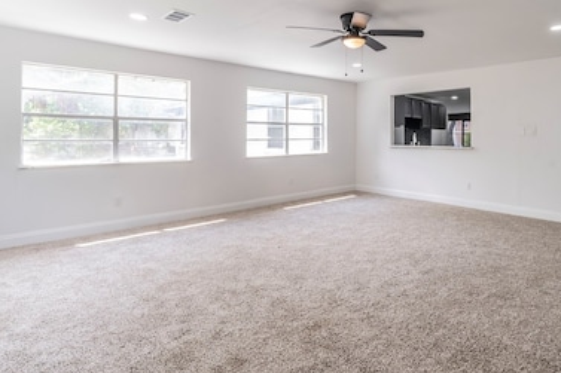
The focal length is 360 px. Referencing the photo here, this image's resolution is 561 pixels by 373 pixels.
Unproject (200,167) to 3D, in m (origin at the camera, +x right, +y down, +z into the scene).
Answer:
(-1.18, -0.34, 6.10)

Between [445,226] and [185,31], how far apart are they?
13.6ft

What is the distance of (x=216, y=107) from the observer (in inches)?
242

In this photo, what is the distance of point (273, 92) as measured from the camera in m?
6.81

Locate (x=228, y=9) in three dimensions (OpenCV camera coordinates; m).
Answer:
(-0.46, -1.74, 3.57)

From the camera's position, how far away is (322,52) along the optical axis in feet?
16.3

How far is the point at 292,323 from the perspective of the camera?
248 centimetres

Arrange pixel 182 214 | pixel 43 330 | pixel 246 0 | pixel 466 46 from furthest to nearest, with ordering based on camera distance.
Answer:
1. pixel 182 214
2. pixel 466 46
3. pixel 246 0
4. pixel 43 330

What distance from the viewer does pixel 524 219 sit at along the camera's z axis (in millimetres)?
4835

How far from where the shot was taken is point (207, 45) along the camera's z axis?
5.01m

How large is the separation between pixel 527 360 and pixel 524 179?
13.9 feet

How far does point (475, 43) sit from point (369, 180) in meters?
4.01

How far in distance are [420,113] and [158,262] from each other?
5.60m

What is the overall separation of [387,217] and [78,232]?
411 cm

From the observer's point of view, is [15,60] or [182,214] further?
[182,214]

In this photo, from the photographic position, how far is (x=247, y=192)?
662 centimetres

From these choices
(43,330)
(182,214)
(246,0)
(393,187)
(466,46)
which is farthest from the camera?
(393,187)

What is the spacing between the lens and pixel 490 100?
5341mm

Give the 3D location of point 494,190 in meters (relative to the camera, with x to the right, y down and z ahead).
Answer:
(3.65, 0.08, 5.43)

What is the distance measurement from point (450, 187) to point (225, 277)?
4.57 metres

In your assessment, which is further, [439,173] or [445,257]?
[439,173]

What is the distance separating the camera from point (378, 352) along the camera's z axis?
2.02 m

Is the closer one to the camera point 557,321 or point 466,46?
point 557,321
